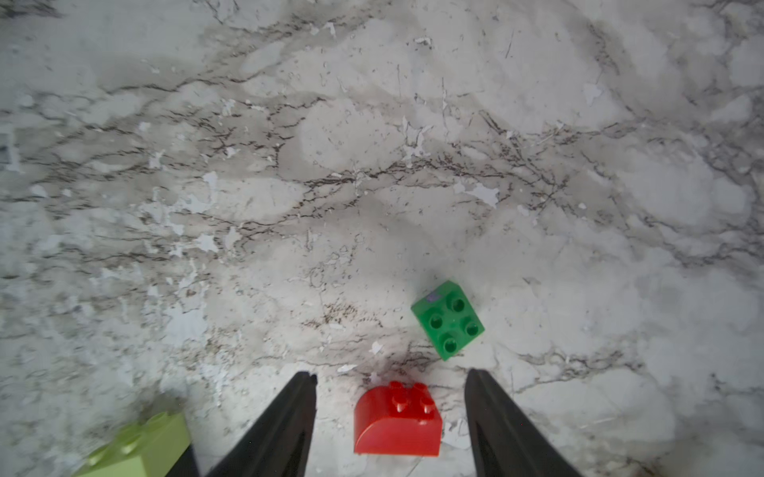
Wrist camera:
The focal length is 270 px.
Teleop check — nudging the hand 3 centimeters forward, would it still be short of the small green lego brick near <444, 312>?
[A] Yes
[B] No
[A]
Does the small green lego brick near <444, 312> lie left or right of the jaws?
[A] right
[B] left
[A]
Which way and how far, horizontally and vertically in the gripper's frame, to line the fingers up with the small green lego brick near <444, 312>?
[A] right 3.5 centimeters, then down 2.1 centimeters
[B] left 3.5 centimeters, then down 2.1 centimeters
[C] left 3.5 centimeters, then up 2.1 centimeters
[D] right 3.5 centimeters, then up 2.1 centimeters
[A]
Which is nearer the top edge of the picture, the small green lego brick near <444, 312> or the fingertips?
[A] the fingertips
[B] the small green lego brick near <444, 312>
[B]
